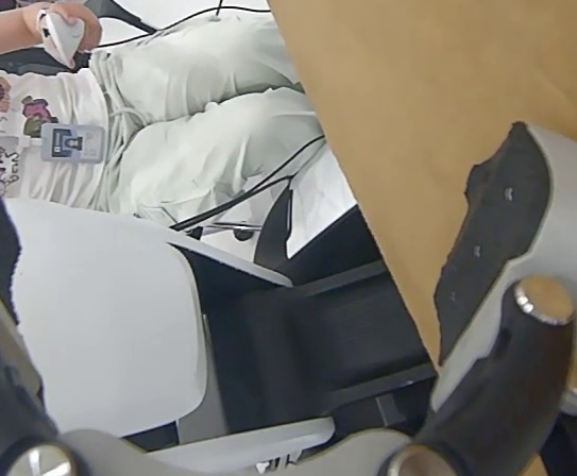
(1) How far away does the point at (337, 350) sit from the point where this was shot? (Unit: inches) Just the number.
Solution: 28.2
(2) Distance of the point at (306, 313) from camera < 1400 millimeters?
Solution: yes
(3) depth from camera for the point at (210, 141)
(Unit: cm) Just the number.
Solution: 79.2
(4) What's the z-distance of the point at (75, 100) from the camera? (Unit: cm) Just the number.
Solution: 89.1
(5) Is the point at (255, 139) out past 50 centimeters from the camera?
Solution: yes
